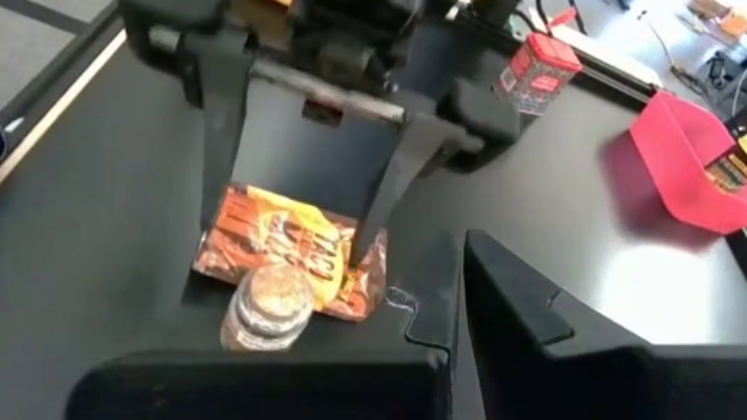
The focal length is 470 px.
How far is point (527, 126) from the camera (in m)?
0.564
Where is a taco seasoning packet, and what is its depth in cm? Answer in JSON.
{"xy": [271, 229], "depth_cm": 30.3}
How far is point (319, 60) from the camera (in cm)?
22.2
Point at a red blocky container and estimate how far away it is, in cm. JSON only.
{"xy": [679, 133], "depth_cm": 58.9}
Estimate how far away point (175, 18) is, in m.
0.193
